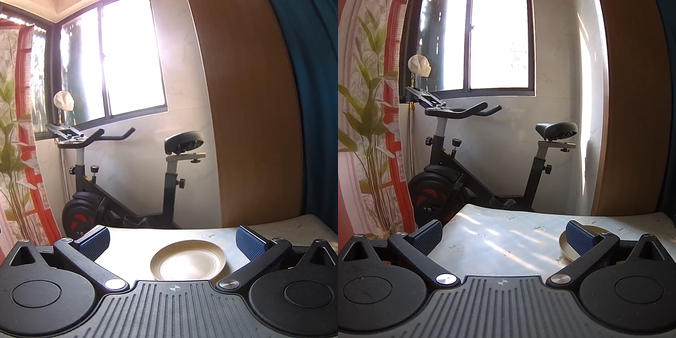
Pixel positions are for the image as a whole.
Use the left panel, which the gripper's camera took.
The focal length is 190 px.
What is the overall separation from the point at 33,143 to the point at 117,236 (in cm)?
66.0

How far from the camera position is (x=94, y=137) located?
838 millimetres

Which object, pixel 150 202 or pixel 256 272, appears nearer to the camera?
pixel 256 272

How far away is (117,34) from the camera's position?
1330 millimetres

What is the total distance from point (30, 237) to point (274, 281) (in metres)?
1.027

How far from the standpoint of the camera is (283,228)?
0.538 meters

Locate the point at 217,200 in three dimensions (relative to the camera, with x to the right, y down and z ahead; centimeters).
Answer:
(32.6, 20.9, 127.2)

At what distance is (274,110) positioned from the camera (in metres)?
0.557

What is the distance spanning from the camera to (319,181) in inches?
20.99

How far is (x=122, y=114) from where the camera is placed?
142.7cm

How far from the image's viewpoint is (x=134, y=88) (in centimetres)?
139.2

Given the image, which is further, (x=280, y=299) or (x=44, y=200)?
(x=44, y=200)

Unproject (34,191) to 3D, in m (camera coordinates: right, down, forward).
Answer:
(-0.684, 0.101, 0.815)

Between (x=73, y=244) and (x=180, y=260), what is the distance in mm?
459

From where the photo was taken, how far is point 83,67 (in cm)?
147.1

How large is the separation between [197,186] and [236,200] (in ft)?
2.123

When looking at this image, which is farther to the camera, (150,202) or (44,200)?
(150,202)

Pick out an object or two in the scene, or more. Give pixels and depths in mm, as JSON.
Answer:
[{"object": "plate", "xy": [188, 261], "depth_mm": 478}]
